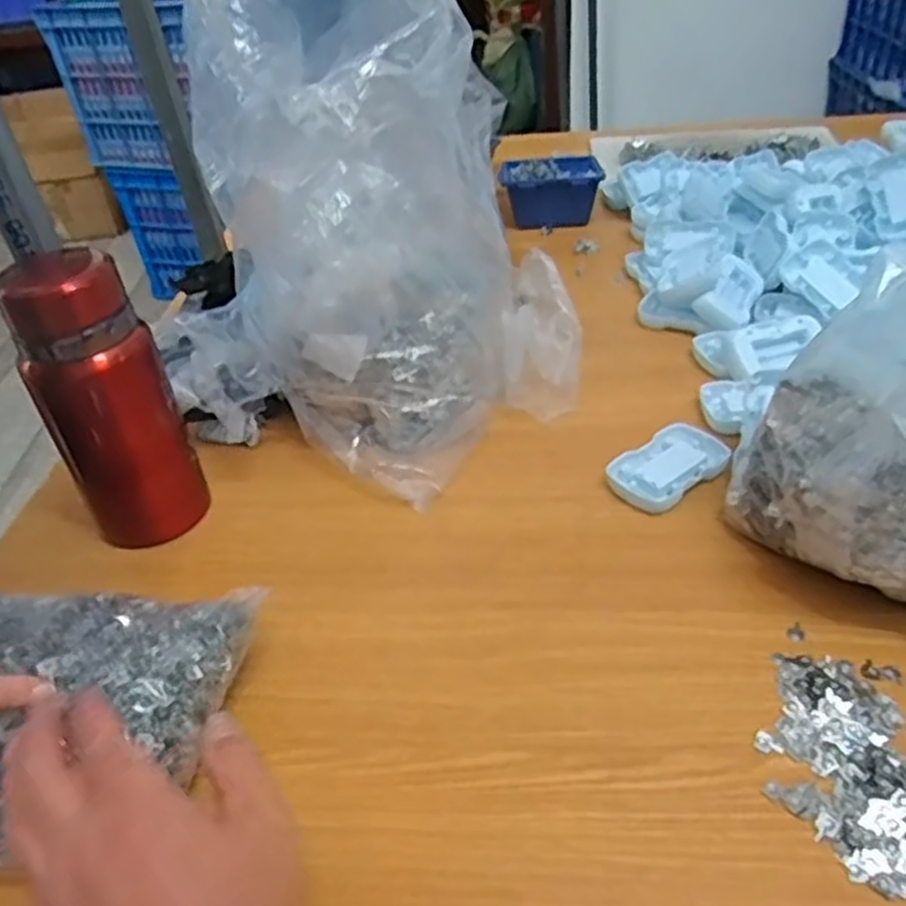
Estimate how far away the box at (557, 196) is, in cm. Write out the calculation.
Endpoints: (498, 179), (603, 179)
Real size ~ 12.8 cm
Apparent size = 603 - 498 = 105 px
Focal length ~ 790 px
Depth = focal length * real size / apparent size = 790 * 12.8 / 105 = 96.3 cm
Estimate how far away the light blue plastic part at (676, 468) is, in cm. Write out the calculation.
Endpoints: (621, 499), (712, 435)
Real size ~ 8.2 cm
Apparent size = sqrt((712 - 621)**2 + (499 - 435)**2) = 111 px
Depth = focal length * real size / apparent size = 790 * 8.2 / 111 = 58.4 cm
